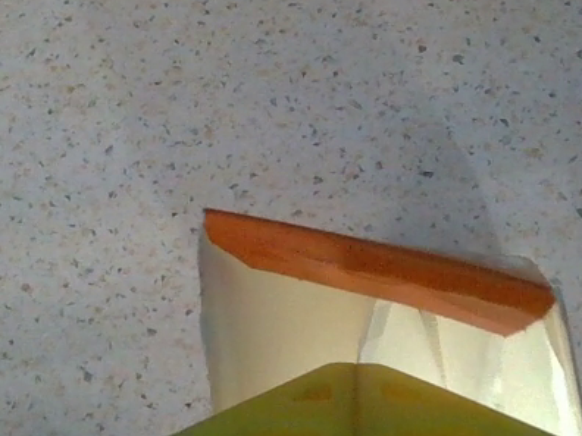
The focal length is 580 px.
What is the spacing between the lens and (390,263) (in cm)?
8.1

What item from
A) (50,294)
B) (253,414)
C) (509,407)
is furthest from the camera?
(50,294)

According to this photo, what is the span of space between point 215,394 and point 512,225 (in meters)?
0.122

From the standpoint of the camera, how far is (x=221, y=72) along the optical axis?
23.0 cm

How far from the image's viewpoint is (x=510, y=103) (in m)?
0.207

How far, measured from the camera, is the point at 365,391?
80 mm

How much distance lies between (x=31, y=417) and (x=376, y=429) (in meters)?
0.193

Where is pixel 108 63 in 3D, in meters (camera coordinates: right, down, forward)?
(-0.074, -0.063, 0.239)

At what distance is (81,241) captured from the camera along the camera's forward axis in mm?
231

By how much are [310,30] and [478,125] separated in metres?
0.076

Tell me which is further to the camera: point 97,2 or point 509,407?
point 97,2

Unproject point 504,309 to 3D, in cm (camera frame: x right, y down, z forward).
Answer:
(2.9, 1.2, 7.5)

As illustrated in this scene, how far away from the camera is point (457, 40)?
0.703 ft

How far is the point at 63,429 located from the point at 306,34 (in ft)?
0.570

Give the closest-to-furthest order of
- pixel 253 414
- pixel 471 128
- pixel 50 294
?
pixel 253 414
pixel 471 128
pixel 50 294

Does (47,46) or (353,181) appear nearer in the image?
(353,181)

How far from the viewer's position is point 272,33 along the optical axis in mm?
228

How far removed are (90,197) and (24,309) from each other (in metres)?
0.048

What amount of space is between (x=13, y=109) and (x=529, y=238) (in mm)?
210

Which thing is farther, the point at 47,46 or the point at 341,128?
the point at 47,46

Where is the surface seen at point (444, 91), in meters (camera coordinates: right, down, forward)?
(0.059, -0.048, 0.212)

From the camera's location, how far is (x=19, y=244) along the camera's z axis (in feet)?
0.773

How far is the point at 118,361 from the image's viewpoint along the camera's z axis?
22.2 centimetres
